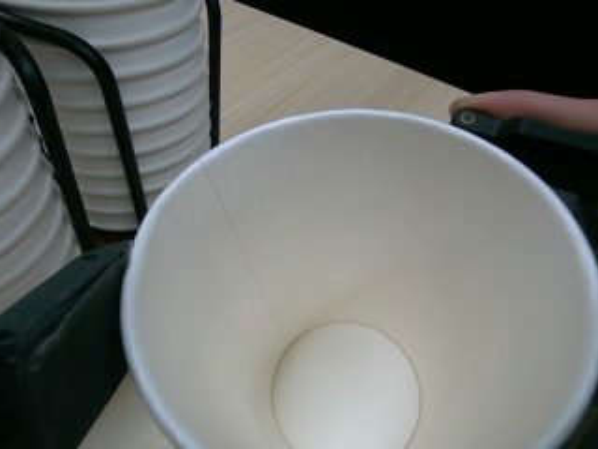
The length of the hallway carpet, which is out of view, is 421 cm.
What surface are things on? A light wood-grain tabletop
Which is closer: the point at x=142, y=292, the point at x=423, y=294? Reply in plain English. The point at x=142, y=292, it seems.
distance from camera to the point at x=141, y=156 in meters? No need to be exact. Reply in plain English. Looks like 0.19 metres.
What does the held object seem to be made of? Paper
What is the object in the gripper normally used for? Holding drinks
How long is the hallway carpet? The hallway carpet is 421 cm long.
